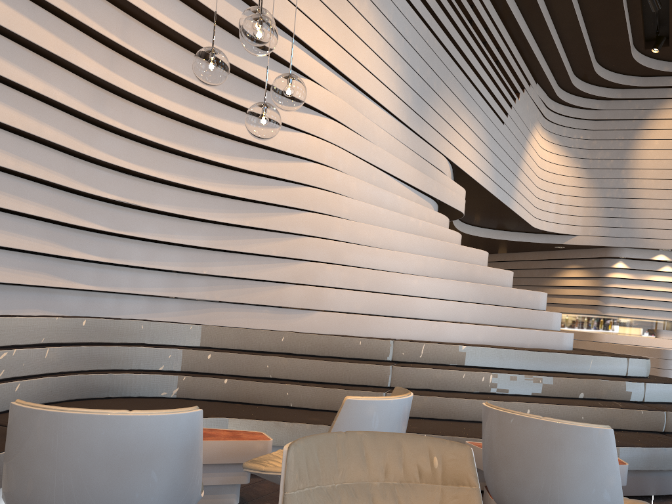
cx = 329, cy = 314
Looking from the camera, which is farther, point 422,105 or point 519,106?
point 519,106

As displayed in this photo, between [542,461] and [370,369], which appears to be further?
[370,369]

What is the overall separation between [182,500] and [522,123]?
29.0 feet

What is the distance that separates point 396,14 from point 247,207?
7.99 feet

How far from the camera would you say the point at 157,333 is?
4034mm

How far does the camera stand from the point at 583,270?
454 inches

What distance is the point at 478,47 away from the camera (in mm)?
7217

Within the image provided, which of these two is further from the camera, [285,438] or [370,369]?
[370,369]

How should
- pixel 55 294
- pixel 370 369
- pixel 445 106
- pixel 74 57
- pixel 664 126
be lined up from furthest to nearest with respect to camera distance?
pixel 664 126 > pixel 445 106 > pixel 370 369 > pixel 55 294 > pixel 74 57

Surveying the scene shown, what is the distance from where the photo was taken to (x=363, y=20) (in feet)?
15.0

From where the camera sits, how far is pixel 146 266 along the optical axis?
382cm

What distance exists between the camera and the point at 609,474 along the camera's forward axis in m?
2.18

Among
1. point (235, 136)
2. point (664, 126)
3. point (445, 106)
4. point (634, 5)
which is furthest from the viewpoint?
point (664, 126)

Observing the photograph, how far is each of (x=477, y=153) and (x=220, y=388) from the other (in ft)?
16.0

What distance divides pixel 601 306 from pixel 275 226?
366 inches

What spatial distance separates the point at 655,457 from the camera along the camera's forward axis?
3.89 m

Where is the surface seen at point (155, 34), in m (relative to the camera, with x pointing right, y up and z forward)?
(-0.94, 1.52, 3.13)

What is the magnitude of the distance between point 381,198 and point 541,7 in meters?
4.98

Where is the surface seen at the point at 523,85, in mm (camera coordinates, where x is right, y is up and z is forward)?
(3057, 3606, 9113)

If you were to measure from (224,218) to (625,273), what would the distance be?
31.1ft

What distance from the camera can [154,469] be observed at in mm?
1704

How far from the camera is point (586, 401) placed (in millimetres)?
4559

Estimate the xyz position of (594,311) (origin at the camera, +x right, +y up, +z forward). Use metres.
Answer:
(5.28, 0.06, 11.49)
